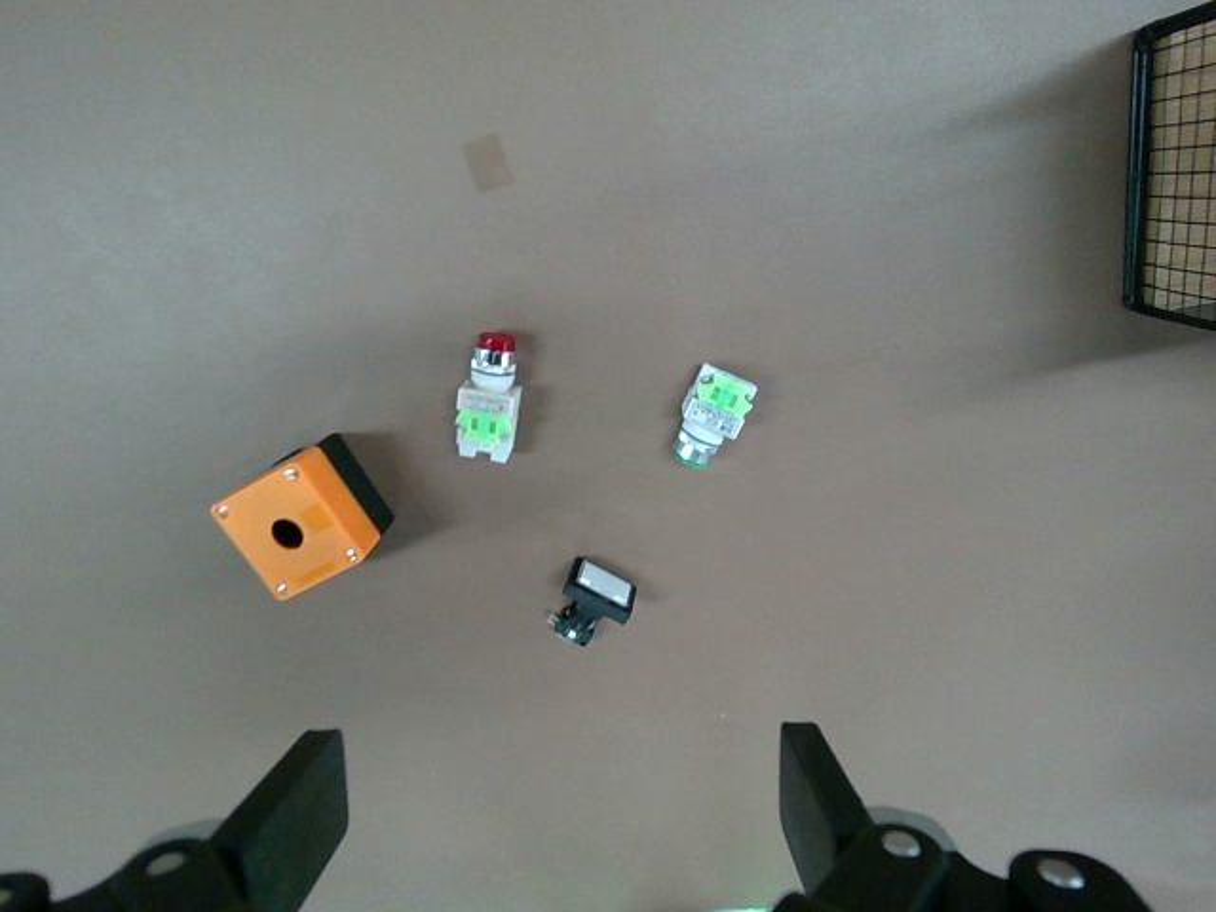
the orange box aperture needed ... 93 mm
